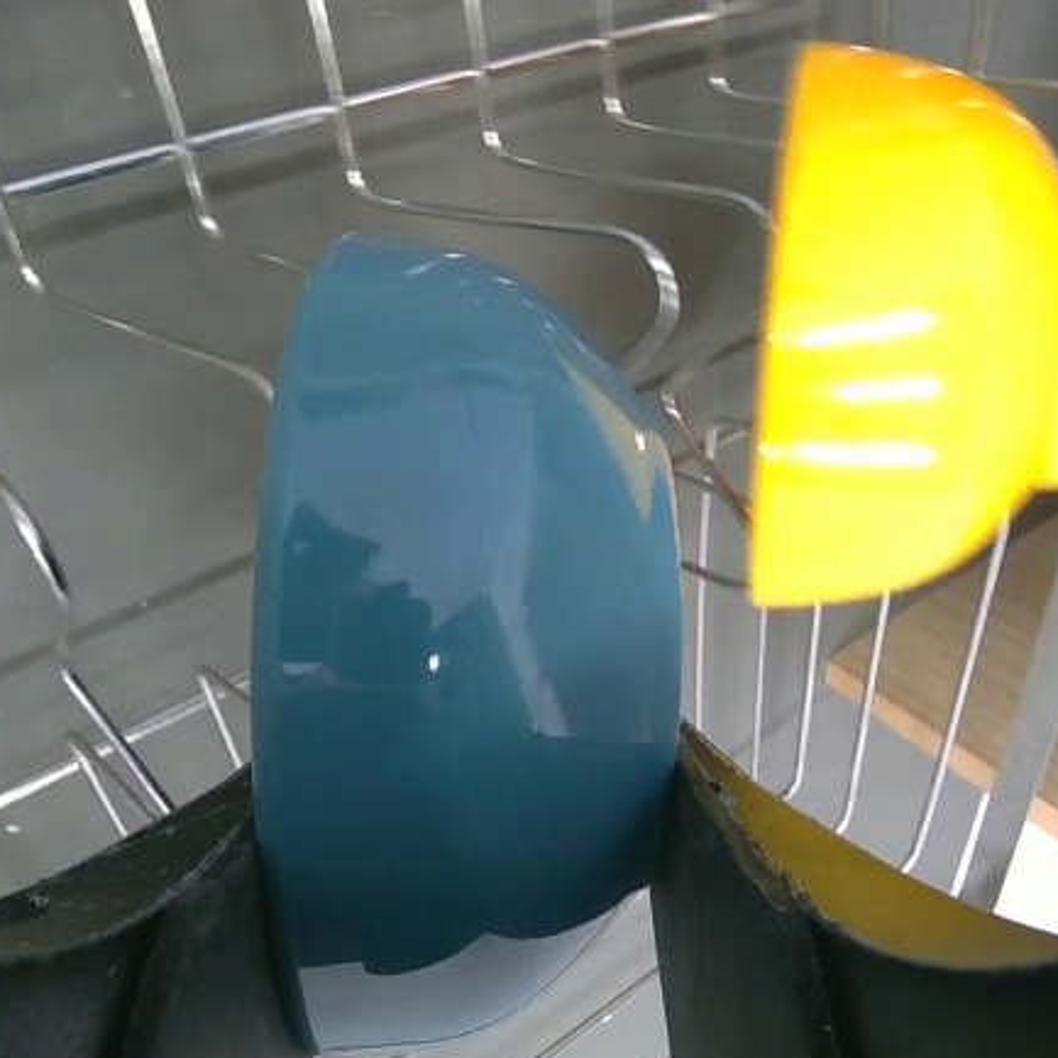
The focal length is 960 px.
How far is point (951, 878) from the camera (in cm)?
68.7
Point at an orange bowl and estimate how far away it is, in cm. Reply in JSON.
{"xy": [910, 318], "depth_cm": 15.5}
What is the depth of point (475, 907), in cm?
9.8
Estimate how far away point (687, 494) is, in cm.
31.9
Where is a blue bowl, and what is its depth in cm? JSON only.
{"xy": [458, 660], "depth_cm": 9.1}
